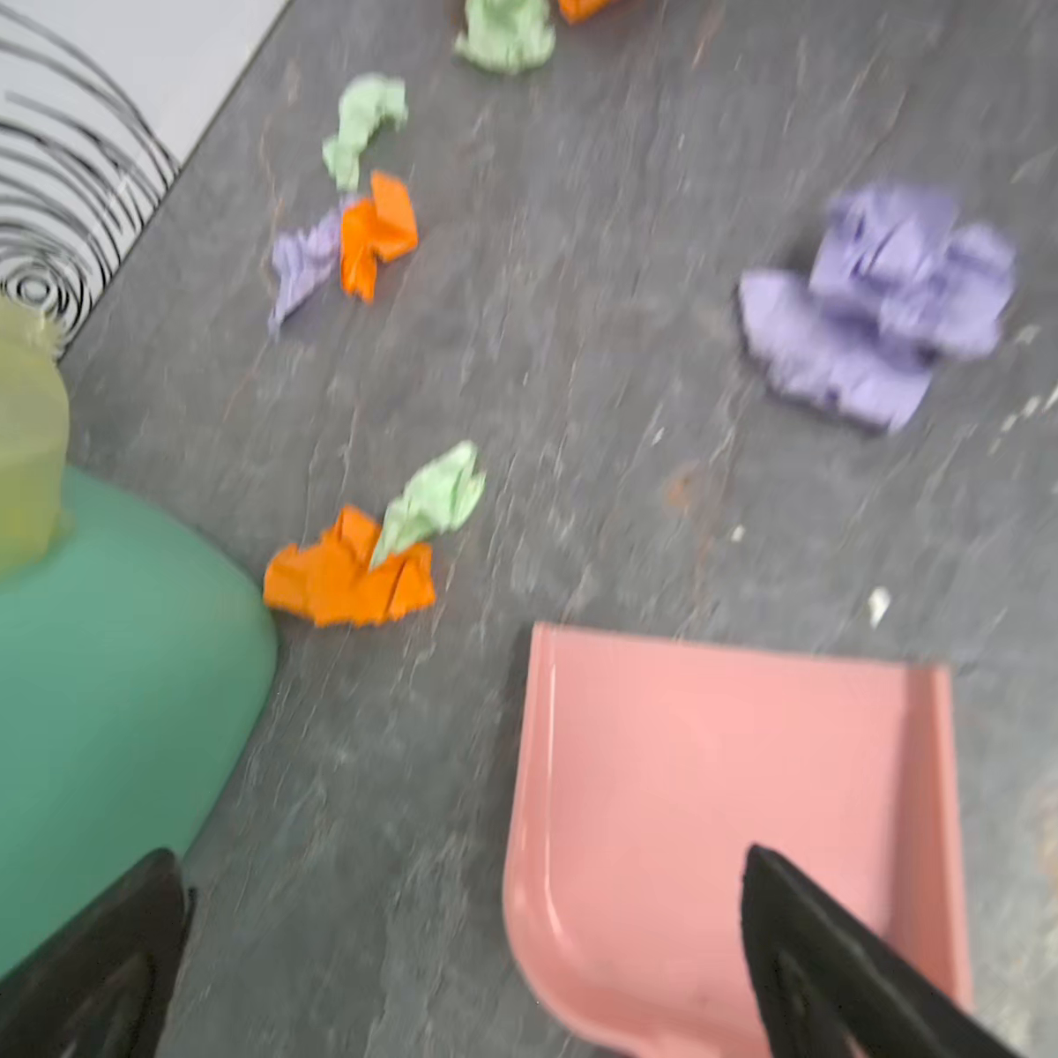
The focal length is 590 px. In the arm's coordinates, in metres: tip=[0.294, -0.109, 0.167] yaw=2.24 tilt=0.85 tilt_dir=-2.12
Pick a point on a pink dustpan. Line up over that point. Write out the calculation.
Pink dustpan: pixel (692, 751)
Where the gripper would land: (605, 799)
Gap right in the picture ≈ 0.034 m
Gap up in the picture ≈ 0.016 m
Picture right, in the arm's axes = (cos(yaw), sin(yaw)) = (cos(2.24), sin(2.24)) = (-0.620, 0.784)
Picture up, in the arm's axes = (-sin(yaw), cos(yaw)) = (-0.784, -0.620)
Move = gap right × picture right + gap up × picture up = 0.034 × (-0.620, 0.784) + 0.016 × (-0.784, -0.620) = (-0.034, 0.017) m
Target = tip + move = (0.294, -0.109) + (-0.034, 0.017) = (0.260, -0.092) m
Distance to move = √((-0.034)² + 0.017²) = 0.038 m
Lined up already (within 0.02 m)? 0.038 ≥ 0.02, so no
